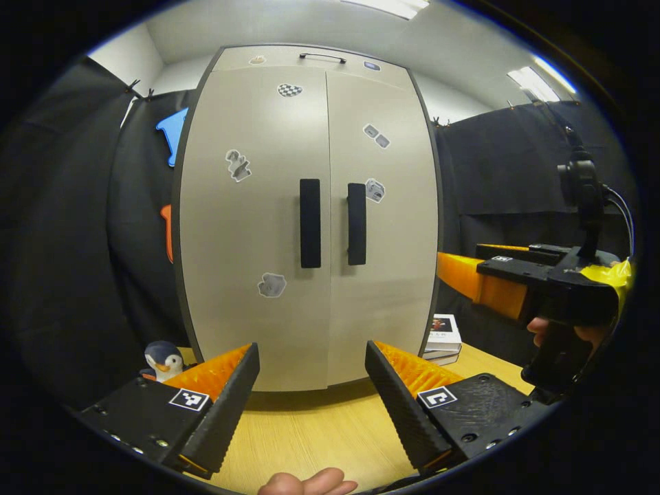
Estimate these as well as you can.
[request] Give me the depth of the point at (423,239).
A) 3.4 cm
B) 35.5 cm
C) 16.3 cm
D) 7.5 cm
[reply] B) 35.5 cm
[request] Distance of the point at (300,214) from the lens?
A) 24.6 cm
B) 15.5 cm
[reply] A) 24.6 cm
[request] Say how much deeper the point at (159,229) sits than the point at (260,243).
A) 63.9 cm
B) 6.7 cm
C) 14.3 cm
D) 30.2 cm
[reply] D) 30.2 cm
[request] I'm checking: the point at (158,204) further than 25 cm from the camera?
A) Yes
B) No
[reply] A) Yes
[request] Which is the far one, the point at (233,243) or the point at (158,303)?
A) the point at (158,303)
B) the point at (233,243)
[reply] A) the point at (158,303)
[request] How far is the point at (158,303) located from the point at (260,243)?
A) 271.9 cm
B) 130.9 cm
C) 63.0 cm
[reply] C) 63.0 cm
